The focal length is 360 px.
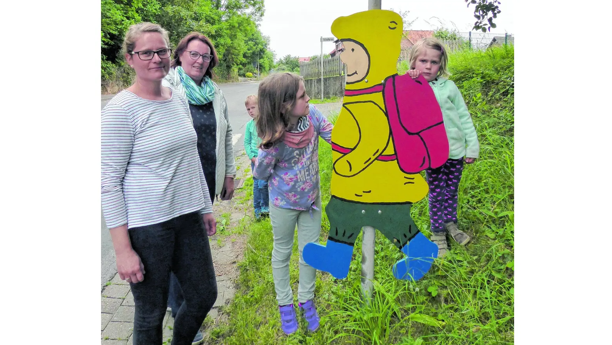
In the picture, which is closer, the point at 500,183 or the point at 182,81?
the point at 182,81

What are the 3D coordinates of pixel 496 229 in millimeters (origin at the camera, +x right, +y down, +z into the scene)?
(1303, 392, 2488)

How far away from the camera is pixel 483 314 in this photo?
6.78 feet

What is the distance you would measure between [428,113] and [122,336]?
2297 mm

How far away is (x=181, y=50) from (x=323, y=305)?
5.88ft

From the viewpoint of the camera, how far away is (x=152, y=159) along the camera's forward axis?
4.84 feet

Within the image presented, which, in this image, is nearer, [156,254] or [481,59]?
[156,254]

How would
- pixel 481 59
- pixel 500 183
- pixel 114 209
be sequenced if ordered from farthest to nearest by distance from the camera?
pixel 481 59
pixel 500 183
pixel 114 209

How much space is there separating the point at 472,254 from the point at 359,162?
110cm

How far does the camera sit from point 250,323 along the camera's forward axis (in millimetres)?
2306

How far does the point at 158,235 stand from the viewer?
1526 mm

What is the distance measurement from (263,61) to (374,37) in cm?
2461

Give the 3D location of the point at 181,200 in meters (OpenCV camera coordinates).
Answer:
(-0.55, 0.12, 1.61)

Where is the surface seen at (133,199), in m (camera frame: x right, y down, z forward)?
(-0.69, 0.11, 1.47)

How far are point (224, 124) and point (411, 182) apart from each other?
1156 millimetres

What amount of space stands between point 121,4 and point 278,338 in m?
17.2

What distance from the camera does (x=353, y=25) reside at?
1869mm

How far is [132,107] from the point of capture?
144 cm

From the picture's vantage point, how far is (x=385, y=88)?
1.90 meters

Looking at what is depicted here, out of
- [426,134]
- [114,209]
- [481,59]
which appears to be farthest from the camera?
[481,59]

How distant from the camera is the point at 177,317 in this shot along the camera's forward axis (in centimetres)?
181

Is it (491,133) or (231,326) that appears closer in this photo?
(231,326)

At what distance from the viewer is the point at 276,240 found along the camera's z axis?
2.11 metres
